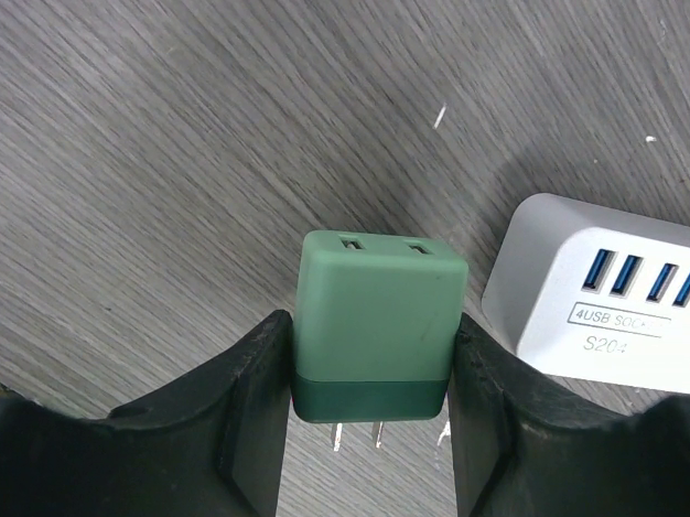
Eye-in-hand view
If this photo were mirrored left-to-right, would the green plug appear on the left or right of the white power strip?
Right.

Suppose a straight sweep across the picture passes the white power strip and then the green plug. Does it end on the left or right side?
Left.

